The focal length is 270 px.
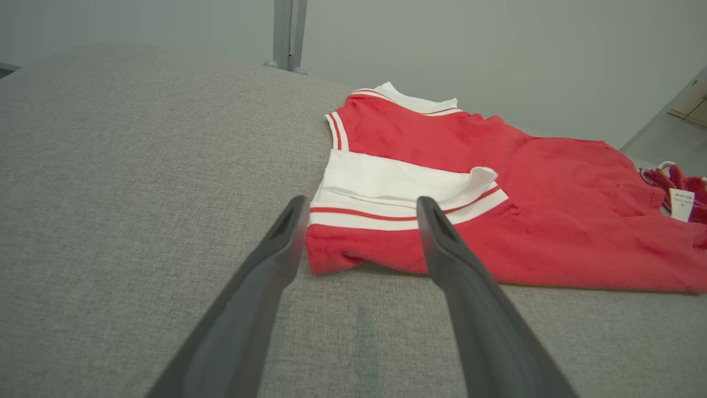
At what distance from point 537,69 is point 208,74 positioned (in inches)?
26.30

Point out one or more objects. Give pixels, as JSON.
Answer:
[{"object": "garment", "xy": [496, 182]}]

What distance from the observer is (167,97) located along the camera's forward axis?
24.2cm

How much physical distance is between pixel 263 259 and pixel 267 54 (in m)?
0.619

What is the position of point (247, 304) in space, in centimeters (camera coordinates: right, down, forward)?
(-2.6, 2.8, 6.3)

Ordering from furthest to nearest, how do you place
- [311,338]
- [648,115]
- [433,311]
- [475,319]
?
[648,115] > [433,311] > [311,338] > [475,319]

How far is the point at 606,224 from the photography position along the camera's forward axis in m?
0.235

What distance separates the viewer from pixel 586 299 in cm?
18.8

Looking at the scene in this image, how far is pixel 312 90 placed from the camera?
0.315m

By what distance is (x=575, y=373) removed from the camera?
6.10 inches

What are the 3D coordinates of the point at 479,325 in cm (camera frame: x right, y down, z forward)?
(2.9, 3.2, 6.0)

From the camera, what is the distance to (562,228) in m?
0.214

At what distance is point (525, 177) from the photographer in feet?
0.883

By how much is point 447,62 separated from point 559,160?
37.3cm

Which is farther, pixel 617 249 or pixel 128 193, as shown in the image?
pixel 617 249

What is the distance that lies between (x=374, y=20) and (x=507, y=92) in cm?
35.9

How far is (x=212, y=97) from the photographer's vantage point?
0.257 meters

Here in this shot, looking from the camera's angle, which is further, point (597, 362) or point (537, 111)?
point (537, 111)
